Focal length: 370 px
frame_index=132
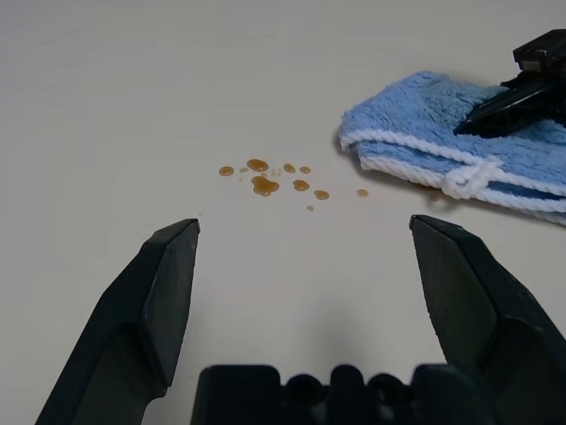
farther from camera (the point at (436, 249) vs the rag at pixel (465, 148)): rag at pixel (465, 148)
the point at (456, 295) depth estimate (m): 0.097
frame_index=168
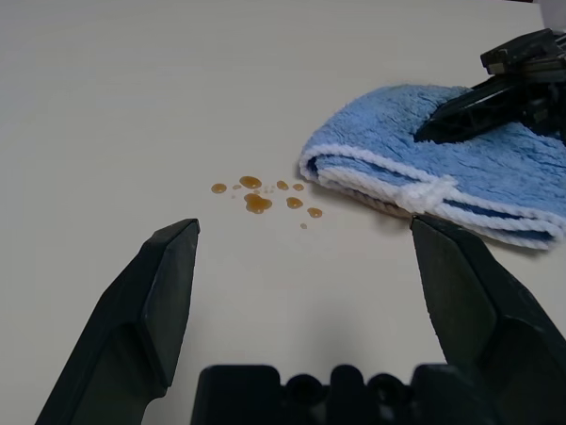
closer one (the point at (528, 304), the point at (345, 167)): point at (528, 304)
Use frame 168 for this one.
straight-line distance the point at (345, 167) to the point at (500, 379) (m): 0.187
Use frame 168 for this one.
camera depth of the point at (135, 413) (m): 0.083
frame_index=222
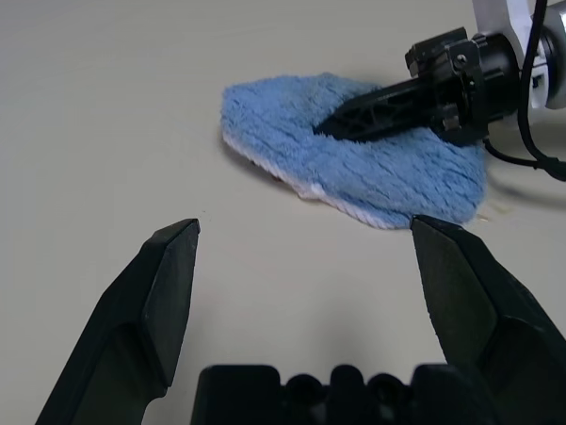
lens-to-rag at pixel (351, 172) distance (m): 0.245
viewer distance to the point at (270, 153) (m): 0.258
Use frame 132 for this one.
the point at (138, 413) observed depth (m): 0.083
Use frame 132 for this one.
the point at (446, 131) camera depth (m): 0.282
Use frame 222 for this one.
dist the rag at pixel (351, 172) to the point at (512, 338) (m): 0.176
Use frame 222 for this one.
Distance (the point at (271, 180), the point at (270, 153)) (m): 0.023
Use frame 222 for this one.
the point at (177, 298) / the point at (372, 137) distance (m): 0.190
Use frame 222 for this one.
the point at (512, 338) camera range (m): 0.077
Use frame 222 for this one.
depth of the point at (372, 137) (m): 0.254
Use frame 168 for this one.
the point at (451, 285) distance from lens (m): 0.100
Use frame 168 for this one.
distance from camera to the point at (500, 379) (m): 0.083
